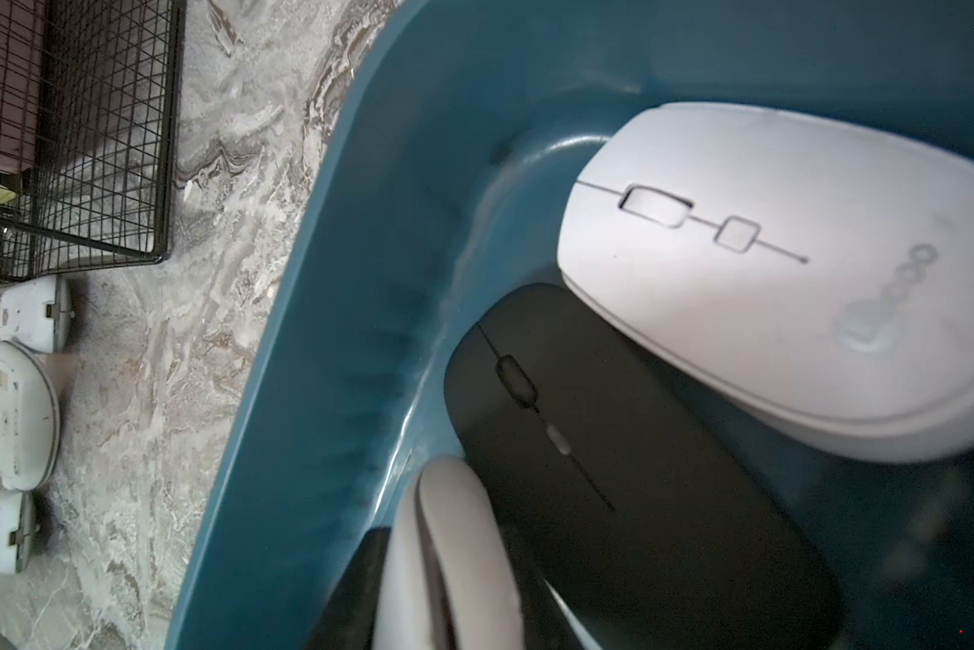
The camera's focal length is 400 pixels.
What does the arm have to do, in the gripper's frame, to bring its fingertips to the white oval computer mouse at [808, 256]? Right by 75 millimeters, then up by 63 millimeters, then forward by 18 millimeters.
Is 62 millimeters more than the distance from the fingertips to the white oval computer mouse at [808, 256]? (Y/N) N.
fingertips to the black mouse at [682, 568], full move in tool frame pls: Right by 54 millimeters, then down by 0 millimeters, then back by 4 millimeters.
